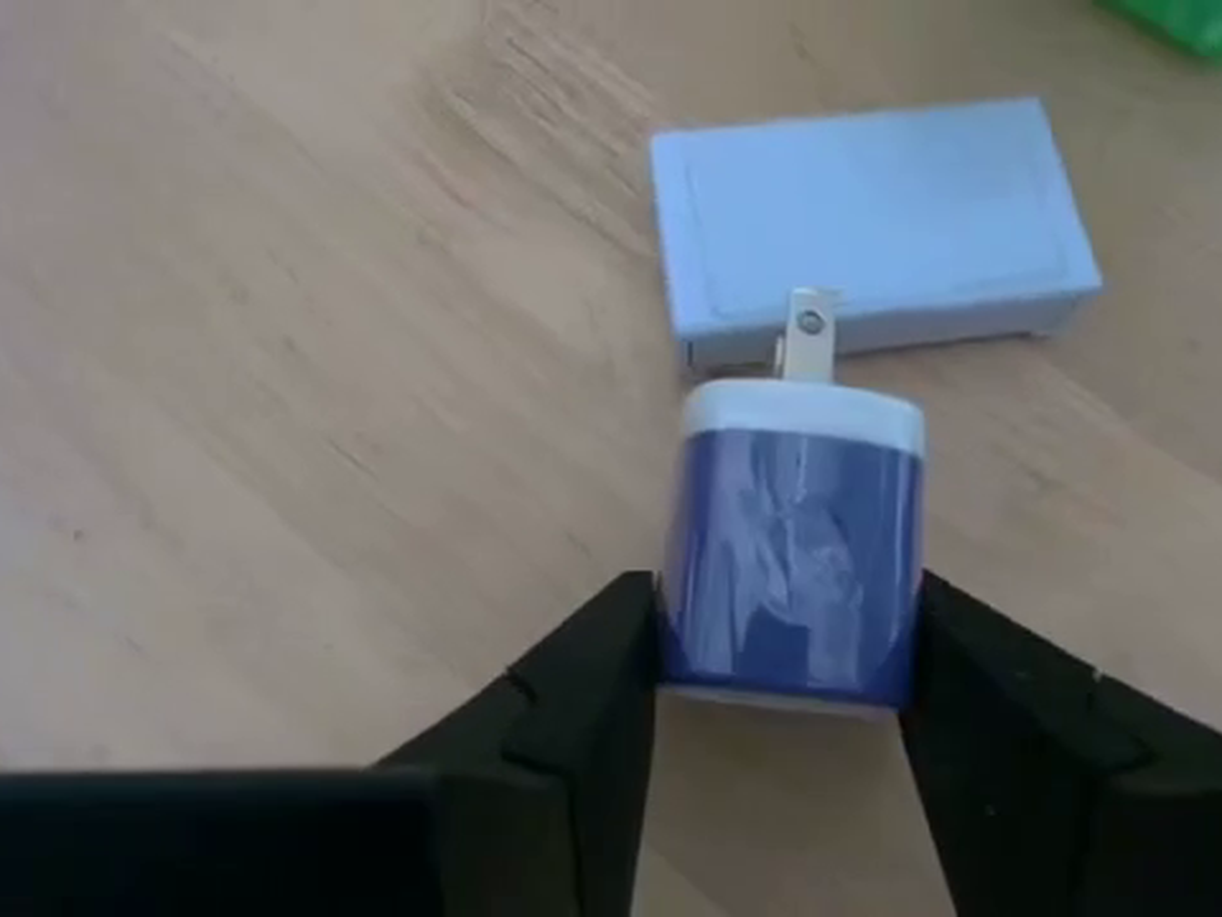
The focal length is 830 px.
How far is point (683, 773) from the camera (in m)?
0.110
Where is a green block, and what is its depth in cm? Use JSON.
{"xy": [1220, 42], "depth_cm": 13.7}
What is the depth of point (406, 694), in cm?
11.2
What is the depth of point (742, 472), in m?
0.091
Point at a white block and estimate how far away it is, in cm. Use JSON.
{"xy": [902, 207], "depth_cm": 11.8}
